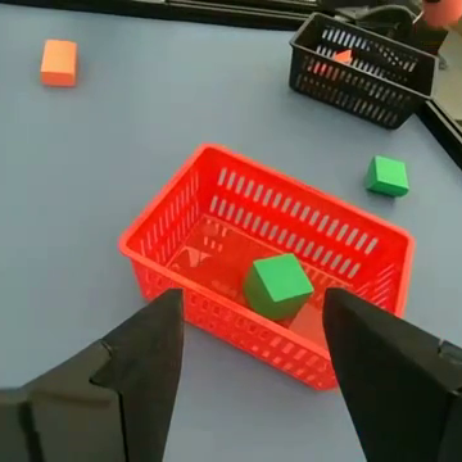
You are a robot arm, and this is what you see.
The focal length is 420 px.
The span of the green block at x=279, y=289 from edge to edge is thirty-nine millimetres.
